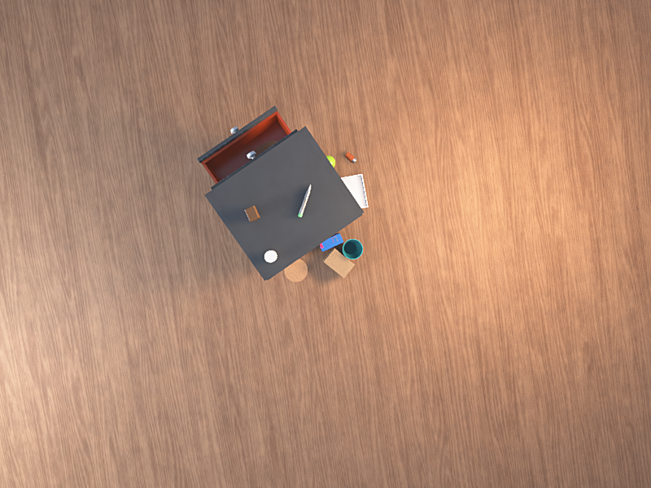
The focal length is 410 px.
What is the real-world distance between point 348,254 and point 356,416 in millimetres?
721

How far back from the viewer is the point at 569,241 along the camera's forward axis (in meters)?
1.814

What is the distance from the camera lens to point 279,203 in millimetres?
1134

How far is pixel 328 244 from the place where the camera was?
1.611m

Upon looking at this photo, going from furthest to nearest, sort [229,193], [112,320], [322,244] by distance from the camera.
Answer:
[112,320] > [322,244] > [229,193]

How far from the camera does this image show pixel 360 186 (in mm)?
1766

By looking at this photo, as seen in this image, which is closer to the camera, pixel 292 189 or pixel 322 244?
pixel 292 189

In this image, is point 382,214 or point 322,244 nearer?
point 322,244

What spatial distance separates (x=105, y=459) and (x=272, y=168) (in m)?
1.533

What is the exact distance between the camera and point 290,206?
113.5 cm

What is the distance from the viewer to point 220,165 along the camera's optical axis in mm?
1362

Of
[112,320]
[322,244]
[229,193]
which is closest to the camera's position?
[229,193]

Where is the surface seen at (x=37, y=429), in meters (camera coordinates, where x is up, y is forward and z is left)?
(-0.794, 1.742, 1.234)

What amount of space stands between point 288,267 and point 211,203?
689mm

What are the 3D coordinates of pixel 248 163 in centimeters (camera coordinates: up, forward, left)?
(22.8, 114.4, 21.7)

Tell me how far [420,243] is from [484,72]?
0.798 metres

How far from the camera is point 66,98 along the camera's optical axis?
1.708 m

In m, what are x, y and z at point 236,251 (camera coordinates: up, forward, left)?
(-0.033, 1.755, 0.385)

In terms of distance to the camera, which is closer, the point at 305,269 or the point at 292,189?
the point at 292,189

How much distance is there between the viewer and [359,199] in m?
1.767

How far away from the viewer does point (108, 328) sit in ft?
5.716

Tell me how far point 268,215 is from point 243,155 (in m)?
0.336

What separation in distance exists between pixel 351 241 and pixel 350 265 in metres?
0.111
